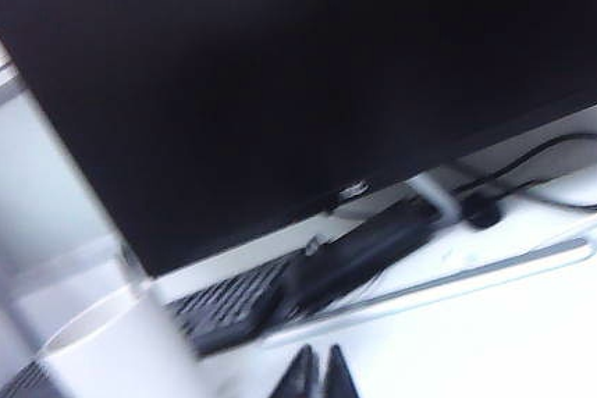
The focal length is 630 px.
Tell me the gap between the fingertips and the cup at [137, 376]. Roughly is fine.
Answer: 15 in
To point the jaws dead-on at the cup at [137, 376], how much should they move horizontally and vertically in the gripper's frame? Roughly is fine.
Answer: left: 6 in / down: 11 in
